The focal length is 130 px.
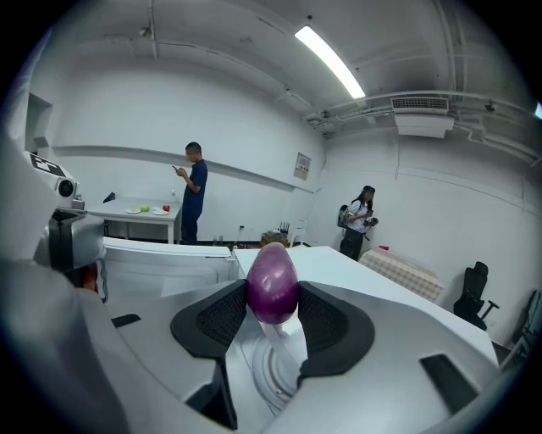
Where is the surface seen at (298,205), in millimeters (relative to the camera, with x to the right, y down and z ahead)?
(701, -323, 3291)

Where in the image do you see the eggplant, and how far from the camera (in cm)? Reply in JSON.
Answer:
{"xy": [272, 284], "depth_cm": 9.4}

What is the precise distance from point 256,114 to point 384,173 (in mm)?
2793

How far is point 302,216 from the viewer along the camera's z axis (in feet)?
11.456

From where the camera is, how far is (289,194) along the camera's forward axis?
3.032 metres

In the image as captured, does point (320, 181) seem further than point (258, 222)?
Yes

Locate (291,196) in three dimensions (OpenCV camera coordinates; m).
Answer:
(0.492, -0.532, 3.087)

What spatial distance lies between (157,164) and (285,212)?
2753mm

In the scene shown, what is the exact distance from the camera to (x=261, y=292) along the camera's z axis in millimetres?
92

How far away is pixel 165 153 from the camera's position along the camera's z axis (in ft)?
4.992

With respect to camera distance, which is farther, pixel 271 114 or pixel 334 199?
pixel 334 199

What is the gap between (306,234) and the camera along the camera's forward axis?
3651mm

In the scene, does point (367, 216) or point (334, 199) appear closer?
point (367, 216)

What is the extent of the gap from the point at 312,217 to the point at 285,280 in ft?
11.797

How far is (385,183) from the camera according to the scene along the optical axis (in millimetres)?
2012

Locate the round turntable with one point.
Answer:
[275,369]

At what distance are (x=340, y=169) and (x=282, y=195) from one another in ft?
5.289

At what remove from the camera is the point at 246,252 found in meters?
0.237

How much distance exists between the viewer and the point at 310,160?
9.984 ft
